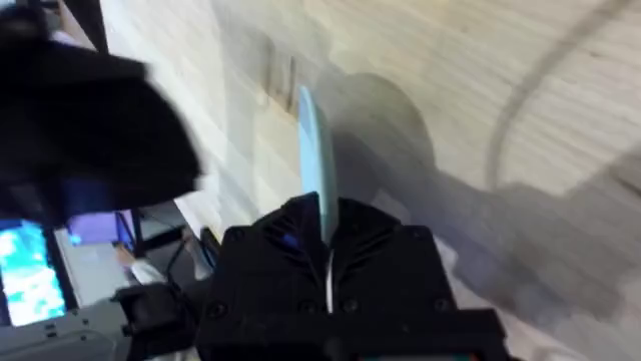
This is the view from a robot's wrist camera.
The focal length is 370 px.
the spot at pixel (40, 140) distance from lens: 15 cm
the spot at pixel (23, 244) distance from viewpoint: 269 cm
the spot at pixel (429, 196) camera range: 21 cm
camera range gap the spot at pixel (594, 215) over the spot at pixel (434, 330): 3 cm
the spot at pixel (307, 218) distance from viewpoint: 17 cm
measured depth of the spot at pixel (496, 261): 18 cm
